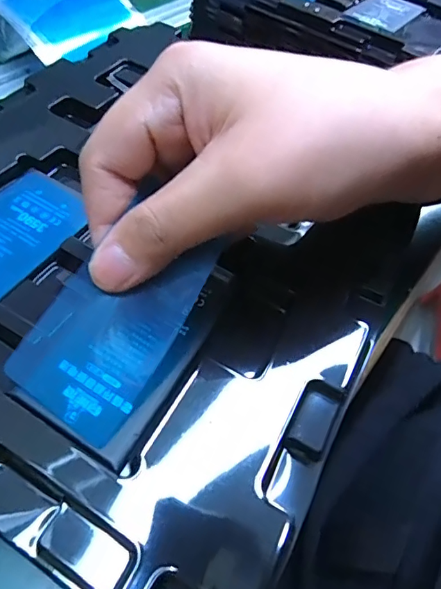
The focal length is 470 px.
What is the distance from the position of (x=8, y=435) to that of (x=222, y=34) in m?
0.367

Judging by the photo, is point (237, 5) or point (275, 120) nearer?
point (275, 120)

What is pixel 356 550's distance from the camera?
0.307m

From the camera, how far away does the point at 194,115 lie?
0.135 m

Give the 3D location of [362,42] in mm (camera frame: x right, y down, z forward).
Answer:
(105, -186, 332)

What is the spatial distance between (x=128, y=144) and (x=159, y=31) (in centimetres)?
21.4

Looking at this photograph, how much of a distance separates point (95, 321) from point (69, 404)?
0.031m

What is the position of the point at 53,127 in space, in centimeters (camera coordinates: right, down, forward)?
(-9.2, -9.2, 24.4)

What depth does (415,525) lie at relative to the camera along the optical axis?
0.291m

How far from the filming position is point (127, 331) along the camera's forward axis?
170mm

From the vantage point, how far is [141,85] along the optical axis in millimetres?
137

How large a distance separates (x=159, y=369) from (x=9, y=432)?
50 mm

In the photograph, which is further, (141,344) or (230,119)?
(141,344)

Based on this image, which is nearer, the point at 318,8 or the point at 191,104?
the point at 191,104

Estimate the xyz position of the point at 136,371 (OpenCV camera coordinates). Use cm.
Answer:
(-2.9, 2.6, 16.2)

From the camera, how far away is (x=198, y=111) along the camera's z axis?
0.442 feet

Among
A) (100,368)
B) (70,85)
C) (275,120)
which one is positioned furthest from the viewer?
(70,85)

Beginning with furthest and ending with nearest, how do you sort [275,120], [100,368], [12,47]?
[12,47], [100,368], [275,120]

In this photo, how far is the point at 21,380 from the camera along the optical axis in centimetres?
15.3

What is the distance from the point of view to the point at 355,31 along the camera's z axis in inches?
13.10

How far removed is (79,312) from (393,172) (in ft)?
0.385

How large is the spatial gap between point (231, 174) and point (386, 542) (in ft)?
0.857

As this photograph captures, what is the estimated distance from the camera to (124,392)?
0.517 feet
